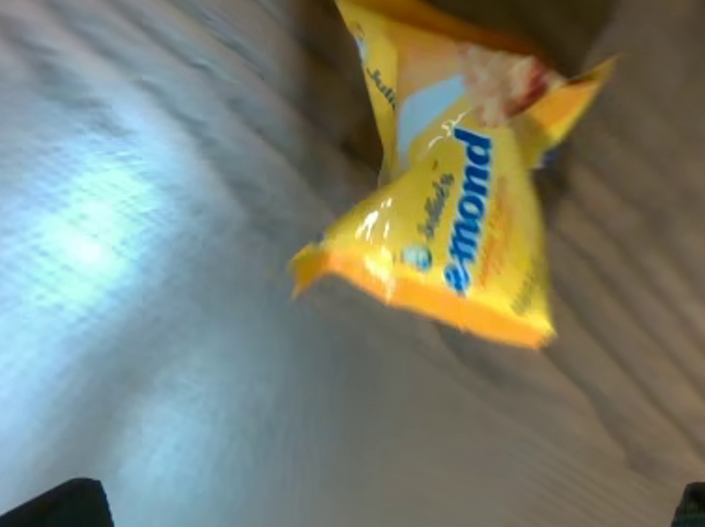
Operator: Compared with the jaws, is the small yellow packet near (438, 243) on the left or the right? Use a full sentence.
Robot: To reach the small yellow packet near (438, 243), the hand has to go right.
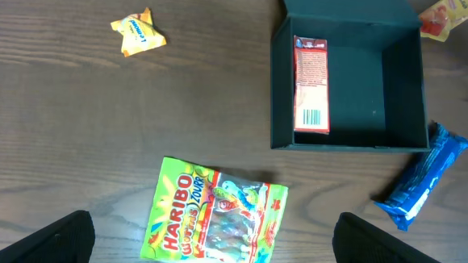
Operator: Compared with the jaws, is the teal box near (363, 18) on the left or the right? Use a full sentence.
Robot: To reach the teal box near (363, 18), the hand has to go right.
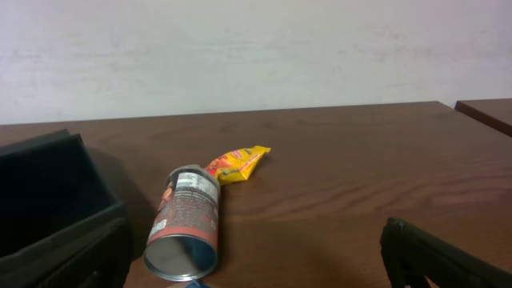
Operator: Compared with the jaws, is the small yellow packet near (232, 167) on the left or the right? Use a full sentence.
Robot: To reach the small yellow packet near (232, 167), the hand has to go left.
